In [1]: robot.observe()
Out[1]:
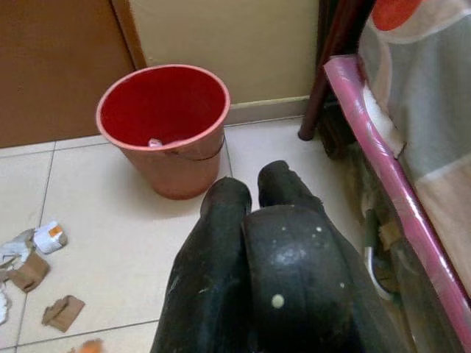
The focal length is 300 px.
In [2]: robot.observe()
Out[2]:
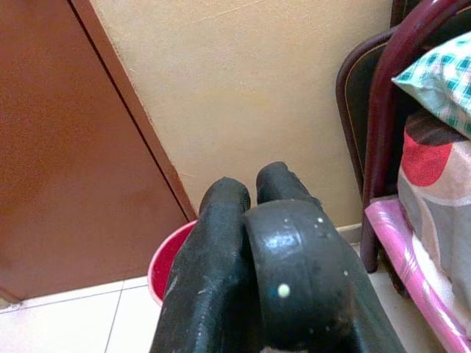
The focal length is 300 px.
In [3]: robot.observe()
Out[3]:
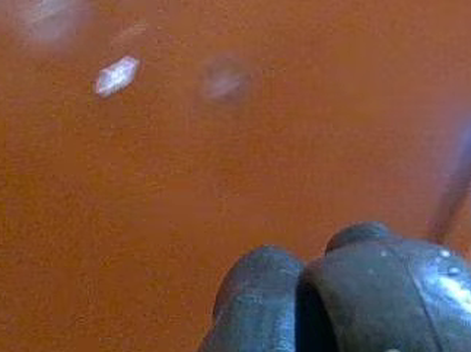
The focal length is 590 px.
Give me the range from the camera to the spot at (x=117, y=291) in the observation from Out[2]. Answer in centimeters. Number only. 101.7
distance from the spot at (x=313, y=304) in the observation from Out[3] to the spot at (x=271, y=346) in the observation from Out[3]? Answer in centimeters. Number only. 0.8
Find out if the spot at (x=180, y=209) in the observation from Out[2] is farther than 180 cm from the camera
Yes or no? No
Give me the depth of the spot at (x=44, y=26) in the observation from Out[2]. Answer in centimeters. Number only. 51.6
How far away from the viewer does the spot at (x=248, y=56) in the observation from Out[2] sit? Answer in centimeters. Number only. 56.2
